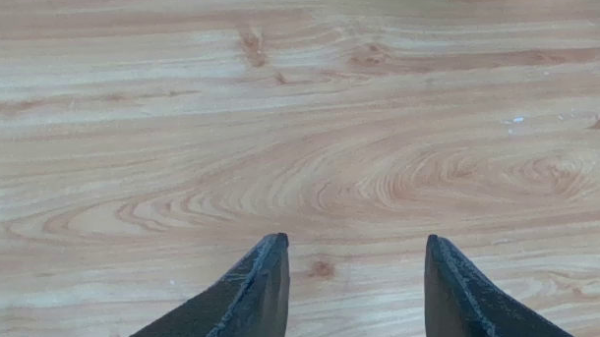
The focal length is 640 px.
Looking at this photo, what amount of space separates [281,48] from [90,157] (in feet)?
0.510

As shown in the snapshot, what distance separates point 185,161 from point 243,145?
40mm

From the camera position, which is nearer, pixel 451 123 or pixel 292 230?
pixel 292 230

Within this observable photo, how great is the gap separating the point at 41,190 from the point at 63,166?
0.064 feet

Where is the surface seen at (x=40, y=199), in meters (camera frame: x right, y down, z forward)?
(-0.160, 0.020, 0.413)

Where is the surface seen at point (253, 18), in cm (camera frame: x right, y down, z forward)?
(-3.4, -11.2, 48.3)

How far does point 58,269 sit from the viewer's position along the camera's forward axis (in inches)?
15.71

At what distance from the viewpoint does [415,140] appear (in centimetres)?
46.7

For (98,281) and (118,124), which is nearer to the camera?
(98,281)

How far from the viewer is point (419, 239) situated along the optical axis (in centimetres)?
43.9

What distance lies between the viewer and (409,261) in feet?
1.419

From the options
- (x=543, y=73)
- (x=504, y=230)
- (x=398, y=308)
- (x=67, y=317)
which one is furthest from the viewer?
(x=543, y=73)

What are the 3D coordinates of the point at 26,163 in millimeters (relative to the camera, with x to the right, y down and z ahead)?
(-172, -3, 420)

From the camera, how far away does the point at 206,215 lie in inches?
16.70

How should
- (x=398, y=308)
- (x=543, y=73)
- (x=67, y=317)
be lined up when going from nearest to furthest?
(x=67, y=317), (x=398, y=308), (x=543, y=73)

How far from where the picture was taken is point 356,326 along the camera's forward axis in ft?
1.350

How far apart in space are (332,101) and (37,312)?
0.775 ft

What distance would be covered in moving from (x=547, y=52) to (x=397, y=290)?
0.801 feet

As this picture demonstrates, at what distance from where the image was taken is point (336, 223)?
435 mm

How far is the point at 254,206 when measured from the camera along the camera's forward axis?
431mm

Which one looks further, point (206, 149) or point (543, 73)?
point (543, 73)

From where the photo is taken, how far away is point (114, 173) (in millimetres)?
425

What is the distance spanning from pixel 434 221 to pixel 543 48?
188mm
